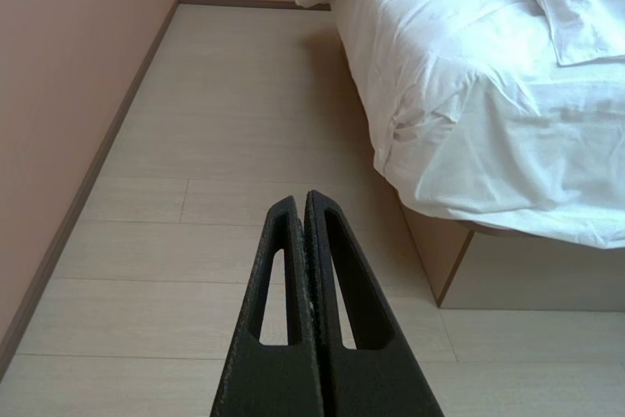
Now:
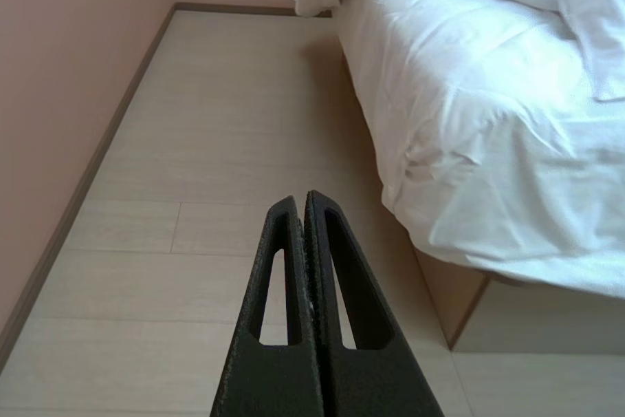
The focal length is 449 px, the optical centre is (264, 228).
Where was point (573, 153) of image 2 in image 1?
[538, 112]
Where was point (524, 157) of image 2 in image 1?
[496, 116]
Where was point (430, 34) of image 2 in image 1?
[416, 12]
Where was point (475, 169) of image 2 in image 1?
[453, 127]
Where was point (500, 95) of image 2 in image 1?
[474, 61]
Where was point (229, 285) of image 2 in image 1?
[235, 251]
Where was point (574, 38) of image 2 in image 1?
[543, 13]
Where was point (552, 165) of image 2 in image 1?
[521, 123]
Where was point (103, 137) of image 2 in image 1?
[114, 119]
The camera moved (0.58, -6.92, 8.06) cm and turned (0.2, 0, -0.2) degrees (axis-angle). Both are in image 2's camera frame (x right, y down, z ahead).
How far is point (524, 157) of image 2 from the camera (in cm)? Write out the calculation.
In image 1: (496, 116)
Lens distortion: small
With the camera's turn undone = (496, 116) rotated by (-0.2, 0, 0.2) degrees = (496, 118)
Shift in y = 118 - 157 = -39 px
Pixels from centre = 118 - 228 = -110 px
Depth = (focal length * move down - pixels from centre * move ahead) / shift = (449 * (-6.92) - (-110) * 8.06) / (-39) = (-3107.08 - (-886.6)) / (-39) = -2220.48 / (-39) = 56.9 cm
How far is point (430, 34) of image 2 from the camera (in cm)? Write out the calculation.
In image 1: (416, 12)
Lens distortion: small
With the camera's turn undone = (416, 12) rotated by (-0.2, 0, 0.2) degrees = (416, 14)
Shift in y = 14 - 34 = -20 px
Pixels from centre = 14 - 228 = -214 px
Depth = (focal length * move down - pixels from centre * move ahead) / shift = (449 * (-6.92) - (-214) * 8.06) / (-20) = (-3107.08 - (-1724.84)) / (-20) = -1382.24 / (-20) = 69.1 cm
